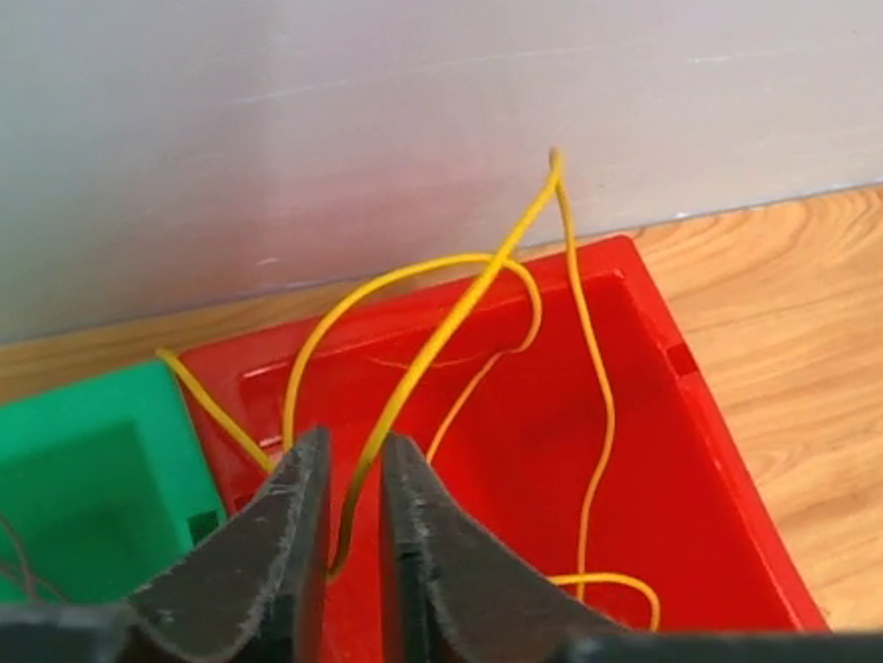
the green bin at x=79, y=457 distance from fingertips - 59 millimeters
